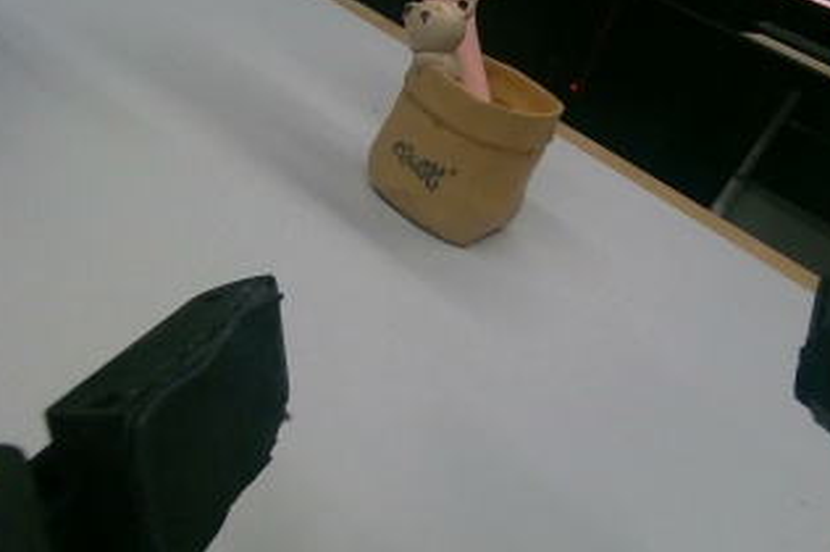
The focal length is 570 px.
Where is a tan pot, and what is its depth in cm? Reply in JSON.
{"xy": [455, 151], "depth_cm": 26.6}
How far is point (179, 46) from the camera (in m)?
0.370
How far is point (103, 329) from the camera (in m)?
0.181
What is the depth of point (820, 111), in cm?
151.8
